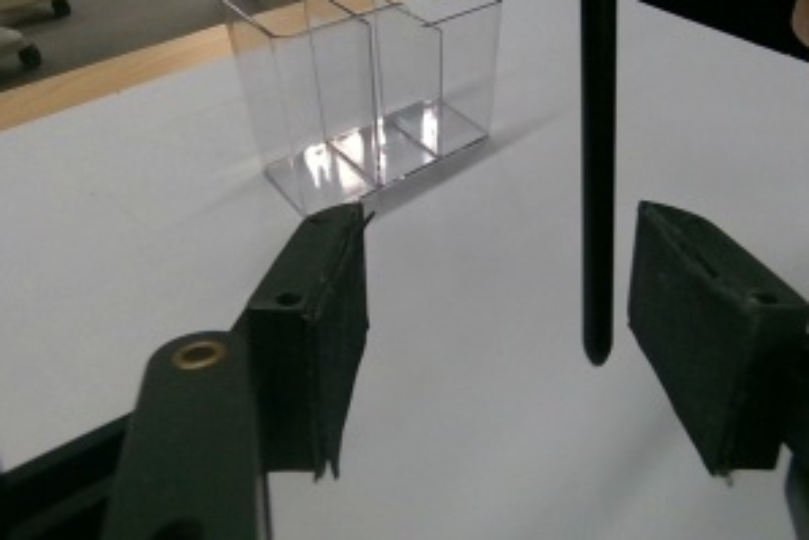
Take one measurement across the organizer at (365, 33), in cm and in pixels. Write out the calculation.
Real span ~ 13.2 cm
Opposite edges: (247, 107), (494, 45)
Span in pixels = sqrt((494 - 247)**2 + (107 - 45)**2) = 255 px
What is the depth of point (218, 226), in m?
0.297
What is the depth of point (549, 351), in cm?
24.3
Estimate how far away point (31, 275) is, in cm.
27.1
